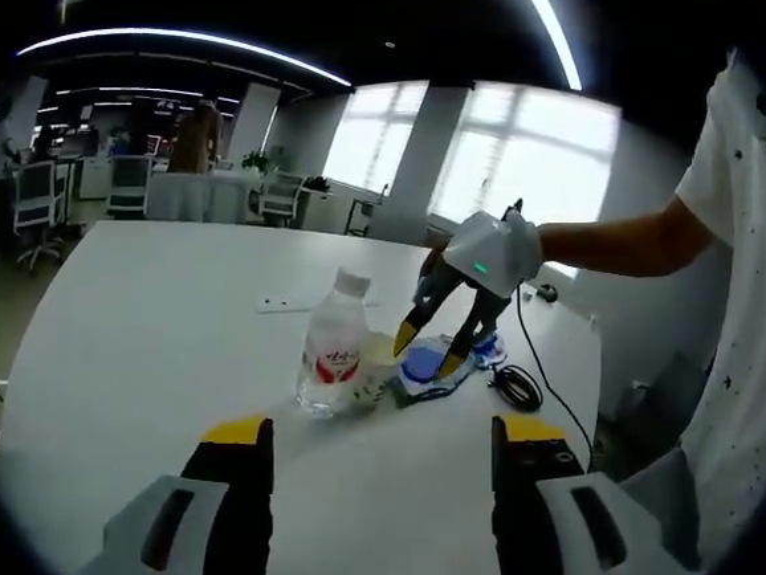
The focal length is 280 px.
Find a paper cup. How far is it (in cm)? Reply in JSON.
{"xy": [377, 370], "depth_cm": 30.6}
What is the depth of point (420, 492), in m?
0.240
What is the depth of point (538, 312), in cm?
119.1
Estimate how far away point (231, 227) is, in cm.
85.4
